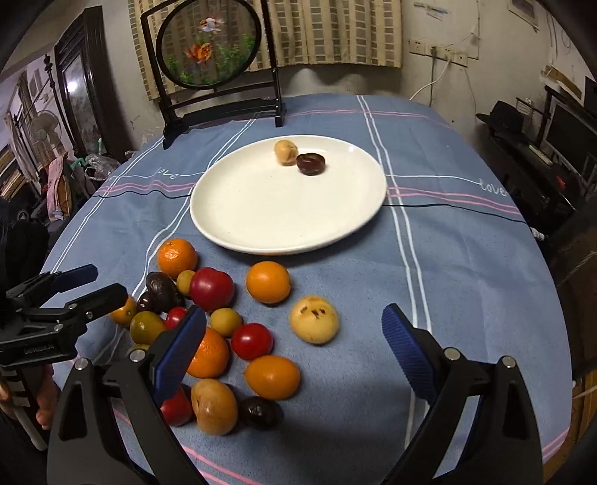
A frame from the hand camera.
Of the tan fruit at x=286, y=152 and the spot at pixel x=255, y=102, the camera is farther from the spot at pixel x=255, y=102.
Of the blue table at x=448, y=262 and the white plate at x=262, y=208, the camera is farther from the white plate.
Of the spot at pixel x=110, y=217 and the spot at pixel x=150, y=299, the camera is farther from the spot at pixel x=110, y=217.
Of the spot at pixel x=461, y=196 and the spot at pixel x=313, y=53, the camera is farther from the spot at pixel x=313, y=53.
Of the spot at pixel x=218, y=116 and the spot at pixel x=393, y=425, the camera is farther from the spot at pixel x=218, y=116.
